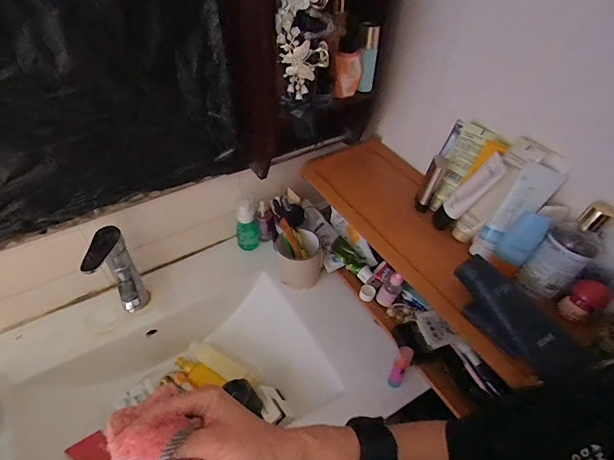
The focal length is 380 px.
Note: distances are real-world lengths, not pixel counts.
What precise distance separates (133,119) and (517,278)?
588 mm

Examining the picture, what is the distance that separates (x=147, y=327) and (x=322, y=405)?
351mm

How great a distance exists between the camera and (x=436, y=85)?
0.69m

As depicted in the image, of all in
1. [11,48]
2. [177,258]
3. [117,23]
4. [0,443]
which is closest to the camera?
[11,48]

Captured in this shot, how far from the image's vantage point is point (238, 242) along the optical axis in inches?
31.45

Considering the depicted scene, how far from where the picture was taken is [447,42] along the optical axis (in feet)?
1.97

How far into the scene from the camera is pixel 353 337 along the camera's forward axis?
2.237 feet

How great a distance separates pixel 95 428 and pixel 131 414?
1.414ft

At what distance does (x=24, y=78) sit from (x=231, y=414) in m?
0.46

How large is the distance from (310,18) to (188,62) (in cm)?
18.7

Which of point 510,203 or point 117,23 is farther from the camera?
point 510,203

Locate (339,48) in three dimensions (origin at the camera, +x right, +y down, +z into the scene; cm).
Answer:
(5.0, -28.7, 60.9)

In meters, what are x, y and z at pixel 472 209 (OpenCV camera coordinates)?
(0.245, -0.031, 0.587)

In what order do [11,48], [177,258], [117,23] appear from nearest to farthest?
[11,48], [117,23], [177,258]

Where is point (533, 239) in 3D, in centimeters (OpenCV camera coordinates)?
(28.9, 1.2, 51.4)

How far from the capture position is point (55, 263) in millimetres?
802

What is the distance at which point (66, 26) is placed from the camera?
1.426ft

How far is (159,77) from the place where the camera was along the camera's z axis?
0.53 m

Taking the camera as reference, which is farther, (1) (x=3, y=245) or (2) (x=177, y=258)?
(2) (x=177, y=258)

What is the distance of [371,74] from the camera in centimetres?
62.9

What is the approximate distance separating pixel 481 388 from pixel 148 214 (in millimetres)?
653

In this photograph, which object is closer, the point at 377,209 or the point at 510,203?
the point at 510,203

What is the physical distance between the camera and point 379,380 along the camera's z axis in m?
0.62
